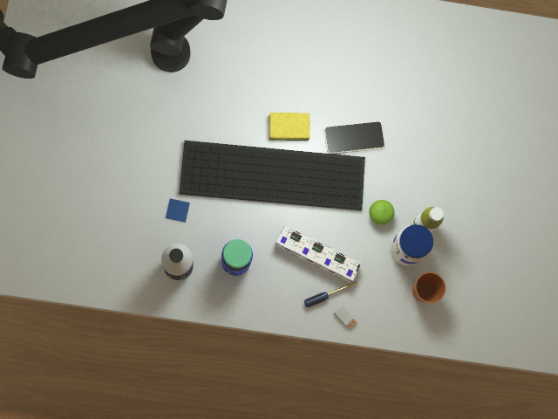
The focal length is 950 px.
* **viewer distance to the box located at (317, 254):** 2.2 m
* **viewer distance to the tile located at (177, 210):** 2.2 m
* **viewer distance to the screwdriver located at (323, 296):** 2.2 m
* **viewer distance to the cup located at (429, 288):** 2.2 m
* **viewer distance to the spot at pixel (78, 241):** 2.2 m
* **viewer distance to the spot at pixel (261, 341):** 2.9 m
